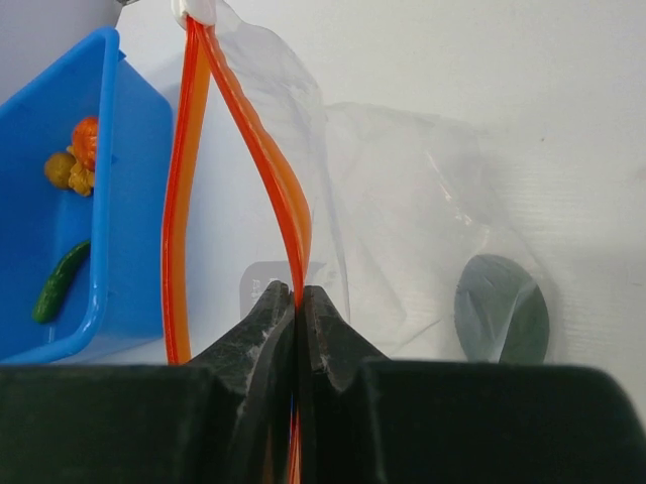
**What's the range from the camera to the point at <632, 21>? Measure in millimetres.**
Approximately 341 millimetres.

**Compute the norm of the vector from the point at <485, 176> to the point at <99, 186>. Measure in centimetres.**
Approximately 35.4 centimetres.

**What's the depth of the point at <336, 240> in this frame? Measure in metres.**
Approximately 0.389 metres.

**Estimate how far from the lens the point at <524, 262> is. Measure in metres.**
Approximately 0.329 metres.

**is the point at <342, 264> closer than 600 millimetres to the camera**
Yes.

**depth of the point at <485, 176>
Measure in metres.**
Approximately 0.361 metres.

